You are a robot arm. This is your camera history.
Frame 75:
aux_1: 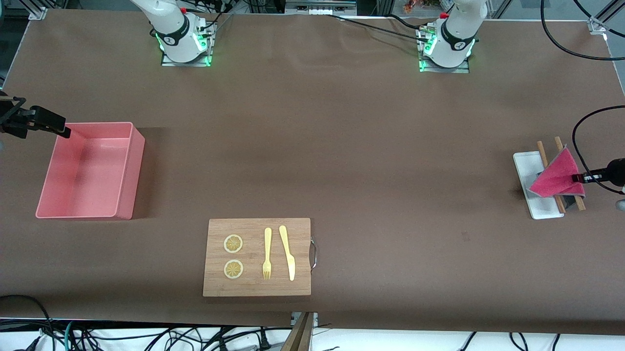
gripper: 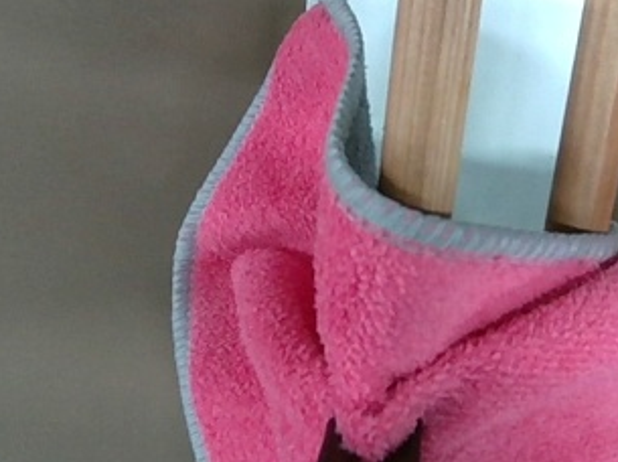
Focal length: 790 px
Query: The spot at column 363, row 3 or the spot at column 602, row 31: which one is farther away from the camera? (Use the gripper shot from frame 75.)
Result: The spot at column 363, row 3
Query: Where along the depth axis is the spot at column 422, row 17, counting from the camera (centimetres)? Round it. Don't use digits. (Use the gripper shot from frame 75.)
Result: Thirteen centimetres
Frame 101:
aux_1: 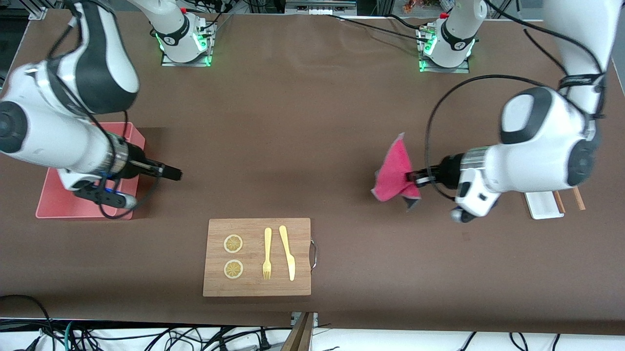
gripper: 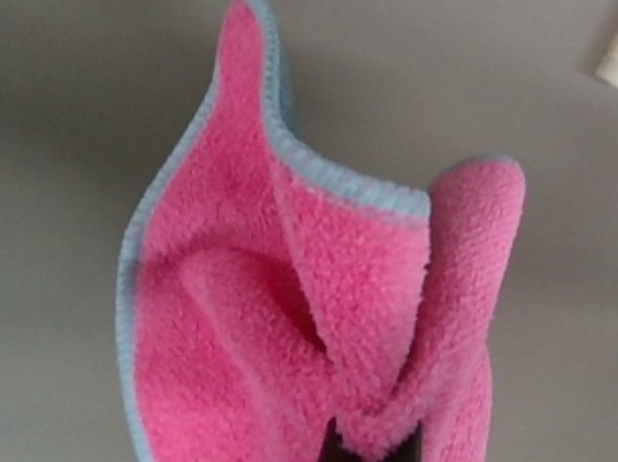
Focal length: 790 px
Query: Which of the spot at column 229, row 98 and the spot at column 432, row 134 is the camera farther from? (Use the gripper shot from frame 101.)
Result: The spot at column 432, row 134
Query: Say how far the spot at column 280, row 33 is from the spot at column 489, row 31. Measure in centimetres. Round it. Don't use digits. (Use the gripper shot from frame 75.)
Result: Seven centimetres
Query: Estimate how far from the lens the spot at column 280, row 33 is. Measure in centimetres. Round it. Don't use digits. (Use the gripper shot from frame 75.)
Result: Twenty-six centimetres
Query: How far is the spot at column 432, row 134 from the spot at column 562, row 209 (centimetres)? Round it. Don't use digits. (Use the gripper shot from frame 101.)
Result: Twelve centimetres
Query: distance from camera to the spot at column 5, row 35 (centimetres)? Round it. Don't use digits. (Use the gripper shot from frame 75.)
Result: Twenty-seven centimetres
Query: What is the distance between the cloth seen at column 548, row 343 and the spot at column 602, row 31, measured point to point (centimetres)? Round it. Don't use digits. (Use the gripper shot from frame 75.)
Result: Seven centimetres
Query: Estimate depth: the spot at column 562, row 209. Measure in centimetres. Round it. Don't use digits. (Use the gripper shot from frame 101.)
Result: Fifty-one centimetres
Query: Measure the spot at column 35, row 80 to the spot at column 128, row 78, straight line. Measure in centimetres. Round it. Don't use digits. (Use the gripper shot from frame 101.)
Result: Four centimetres
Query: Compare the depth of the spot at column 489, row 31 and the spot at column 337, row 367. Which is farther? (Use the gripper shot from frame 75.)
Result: The spot at column 489, row 31
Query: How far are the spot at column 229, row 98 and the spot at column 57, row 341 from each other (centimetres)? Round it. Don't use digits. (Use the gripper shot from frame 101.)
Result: Thirty-two centimetres
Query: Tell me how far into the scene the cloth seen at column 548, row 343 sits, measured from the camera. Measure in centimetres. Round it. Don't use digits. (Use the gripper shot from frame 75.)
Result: Sixteen centimetres
